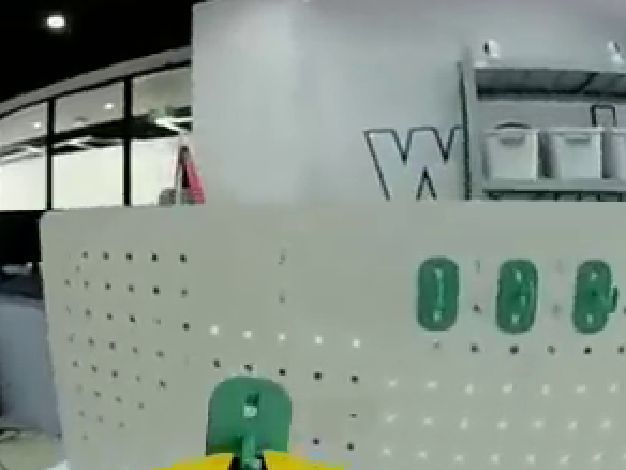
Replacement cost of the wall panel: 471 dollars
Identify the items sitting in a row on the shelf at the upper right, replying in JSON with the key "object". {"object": "white bins"}
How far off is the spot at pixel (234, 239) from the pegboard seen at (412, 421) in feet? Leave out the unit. 0.6
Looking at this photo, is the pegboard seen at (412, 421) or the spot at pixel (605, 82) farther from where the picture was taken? spot at pixel (605, 82)
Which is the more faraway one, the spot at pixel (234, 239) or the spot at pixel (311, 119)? spot at pixel (311, 119)
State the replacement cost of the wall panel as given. The replacement cost of the wall panel is 471 dollars.
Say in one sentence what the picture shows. The picture shows a pale pegboard with green pieces mounted on it, seen from just behind a yellow gripper in an indoor room.
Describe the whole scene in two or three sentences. A pale board dotted with holes fills the lower part of the view, with several green pieces attached to it and yellow gripper parts at the bottom edge. Behind it is a light wall with a large outlined letter W and a shelf holding white bins. Dark-framed windows or glass panels run along the left under a dark ceiling.
